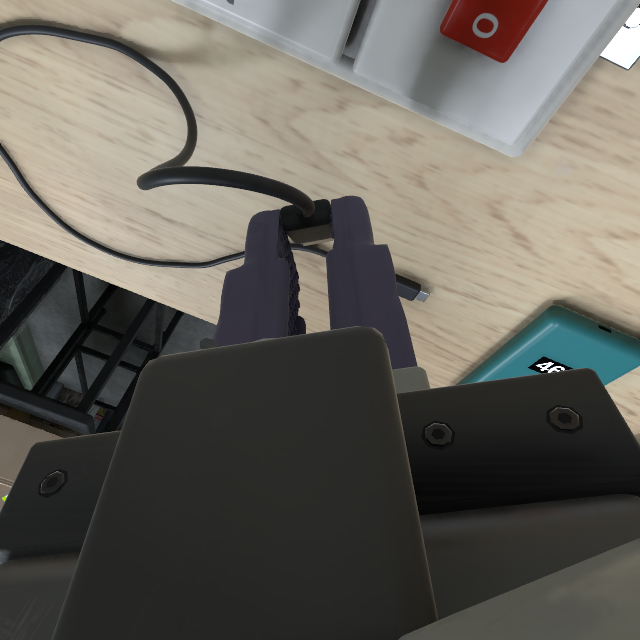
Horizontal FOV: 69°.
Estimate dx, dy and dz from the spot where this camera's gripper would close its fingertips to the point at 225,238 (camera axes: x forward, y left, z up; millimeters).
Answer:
(138, 57, 25)

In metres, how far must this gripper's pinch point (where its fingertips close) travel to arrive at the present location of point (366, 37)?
0.069

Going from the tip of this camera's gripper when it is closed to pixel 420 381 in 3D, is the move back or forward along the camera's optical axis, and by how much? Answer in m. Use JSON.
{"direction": "back", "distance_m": 0.070}

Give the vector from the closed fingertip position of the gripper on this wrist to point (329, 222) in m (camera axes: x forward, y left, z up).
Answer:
(-0.014, -0.005, 0.003)

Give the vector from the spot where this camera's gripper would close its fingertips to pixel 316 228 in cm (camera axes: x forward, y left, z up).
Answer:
(-1.1, -0.1, 0.2)

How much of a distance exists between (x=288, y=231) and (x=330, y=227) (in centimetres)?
1.4

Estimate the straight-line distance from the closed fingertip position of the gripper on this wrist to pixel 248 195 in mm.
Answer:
122

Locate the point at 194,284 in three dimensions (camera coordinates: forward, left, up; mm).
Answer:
(336, 90, 26)

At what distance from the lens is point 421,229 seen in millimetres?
253

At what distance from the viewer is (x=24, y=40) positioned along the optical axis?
0.225 metres

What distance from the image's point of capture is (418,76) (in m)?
0.159

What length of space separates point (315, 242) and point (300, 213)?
0.041m

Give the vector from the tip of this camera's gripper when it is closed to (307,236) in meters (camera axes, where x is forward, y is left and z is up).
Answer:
(-0.002, 0.002, 0.001)

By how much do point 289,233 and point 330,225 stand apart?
13mm

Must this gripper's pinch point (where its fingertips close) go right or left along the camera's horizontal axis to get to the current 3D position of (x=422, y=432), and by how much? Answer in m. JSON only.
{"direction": "right", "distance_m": 0.017}

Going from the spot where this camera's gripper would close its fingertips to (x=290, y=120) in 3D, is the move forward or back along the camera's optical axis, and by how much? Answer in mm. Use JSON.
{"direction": "forward", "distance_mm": 67}

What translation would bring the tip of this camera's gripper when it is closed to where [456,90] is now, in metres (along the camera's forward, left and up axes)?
(0.003, -0.049, 0.052)

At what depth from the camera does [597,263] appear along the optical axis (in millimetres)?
242

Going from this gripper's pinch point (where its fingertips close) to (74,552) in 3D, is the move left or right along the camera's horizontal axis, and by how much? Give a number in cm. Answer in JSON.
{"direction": "left", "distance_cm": 3.3}

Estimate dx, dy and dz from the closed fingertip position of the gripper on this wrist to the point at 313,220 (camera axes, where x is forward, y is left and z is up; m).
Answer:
(-0.015, 0.000, 0.003)
